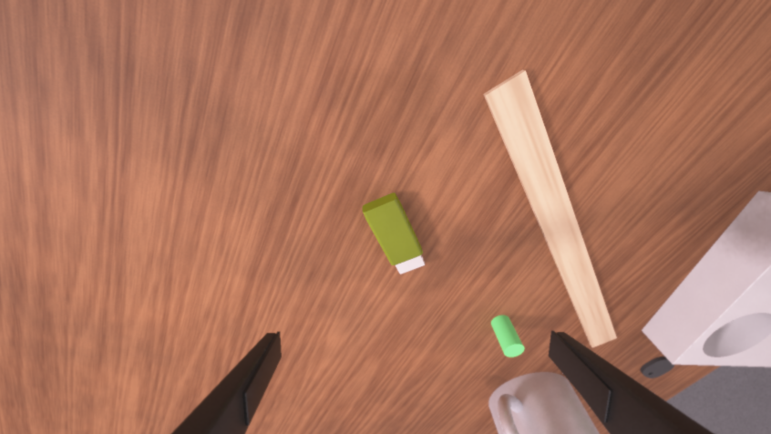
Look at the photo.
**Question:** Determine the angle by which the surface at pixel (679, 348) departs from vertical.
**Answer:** 1 degree.

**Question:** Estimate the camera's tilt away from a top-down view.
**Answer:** 32 degrees.

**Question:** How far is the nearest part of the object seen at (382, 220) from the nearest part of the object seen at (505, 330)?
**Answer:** 84 mm.

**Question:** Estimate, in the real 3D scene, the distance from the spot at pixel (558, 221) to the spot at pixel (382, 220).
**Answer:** 107 mm.

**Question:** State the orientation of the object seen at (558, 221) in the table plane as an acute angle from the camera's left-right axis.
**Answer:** 58 degrees.

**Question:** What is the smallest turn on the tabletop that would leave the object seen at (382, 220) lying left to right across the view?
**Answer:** 67 degrees.

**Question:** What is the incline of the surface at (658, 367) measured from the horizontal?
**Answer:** 0 degrees.

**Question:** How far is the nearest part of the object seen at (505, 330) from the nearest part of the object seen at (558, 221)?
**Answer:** 45 mm.

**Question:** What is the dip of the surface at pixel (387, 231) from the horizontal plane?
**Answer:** 0 degrees.

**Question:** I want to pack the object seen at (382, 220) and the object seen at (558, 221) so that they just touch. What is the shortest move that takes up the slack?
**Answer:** 62 mm.

